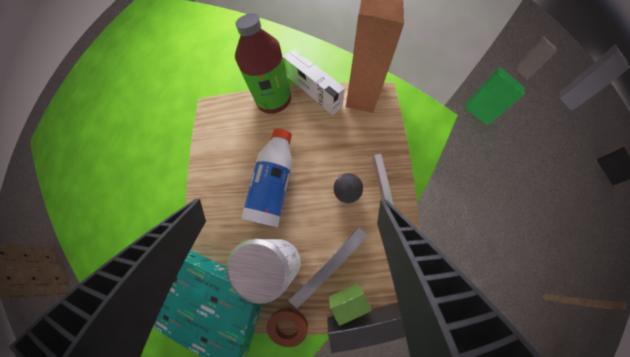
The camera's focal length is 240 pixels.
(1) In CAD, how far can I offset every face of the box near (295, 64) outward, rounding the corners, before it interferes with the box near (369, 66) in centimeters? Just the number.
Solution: 0.4
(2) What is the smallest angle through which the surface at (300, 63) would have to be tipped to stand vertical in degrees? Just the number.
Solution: 89
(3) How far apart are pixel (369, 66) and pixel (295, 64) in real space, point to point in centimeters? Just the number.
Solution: 13.2
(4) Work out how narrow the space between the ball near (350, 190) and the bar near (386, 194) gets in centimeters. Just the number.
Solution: 2.9
